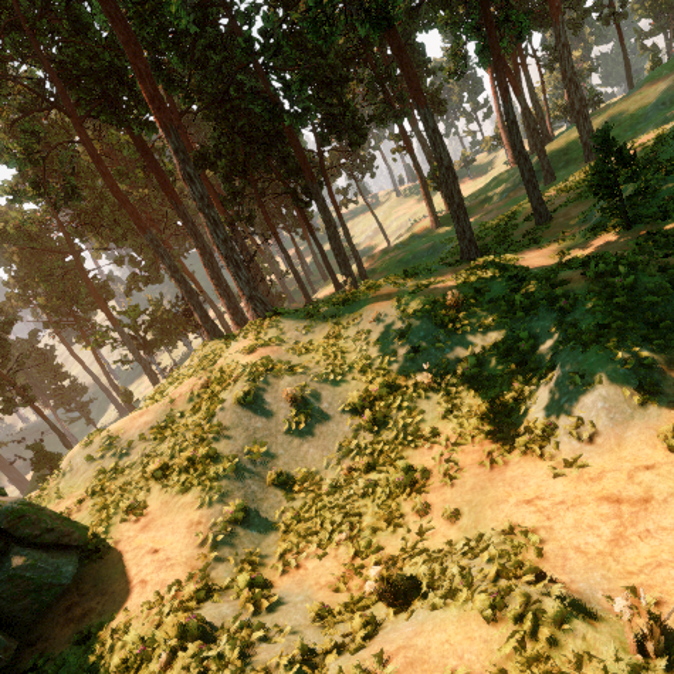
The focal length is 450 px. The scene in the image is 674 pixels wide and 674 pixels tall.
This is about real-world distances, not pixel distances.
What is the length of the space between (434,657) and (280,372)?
10127 mm

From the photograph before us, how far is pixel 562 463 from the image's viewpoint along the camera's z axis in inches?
337

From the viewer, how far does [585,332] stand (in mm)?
9934

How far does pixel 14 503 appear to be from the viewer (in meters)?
10.4

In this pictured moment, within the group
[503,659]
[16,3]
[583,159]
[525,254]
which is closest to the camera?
[503,659]

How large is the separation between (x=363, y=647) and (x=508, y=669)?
86.8 inches

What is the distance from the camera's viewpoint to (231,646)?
716 centimetres

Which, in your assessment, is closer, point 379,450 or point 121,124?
point 379,450

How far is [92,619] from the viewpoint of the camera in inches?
393

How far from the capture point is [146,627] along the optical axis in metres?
9.11

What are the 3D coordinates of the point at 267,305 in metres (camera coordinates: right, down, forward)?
(-2.77, -1.27, 19.07)

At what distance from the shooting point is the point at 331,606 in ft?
27.3

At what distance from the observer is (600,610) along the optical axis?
18.1ft

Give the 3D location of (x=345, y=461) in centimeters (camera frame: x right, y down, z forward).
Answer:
(29, 348, 1262)

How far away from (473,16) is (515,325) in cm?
1709

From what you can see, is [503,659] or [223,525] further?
[223,525]

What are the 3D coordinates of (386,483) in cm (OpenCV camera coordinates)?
(126, 361, 1108)

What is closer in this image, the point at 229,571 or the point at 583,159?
the point at 229,571

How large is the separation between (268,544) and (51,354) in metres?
74.0

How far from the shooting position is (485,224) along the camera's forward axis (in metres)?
31.9

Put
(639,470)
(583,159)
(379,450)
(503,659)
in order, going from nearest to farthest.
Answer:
(503,659) < (639,470) < (379,450) < (583,159)

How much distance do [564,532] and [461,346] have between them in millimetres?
7056

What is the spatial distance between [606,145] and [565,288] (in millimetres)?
5950
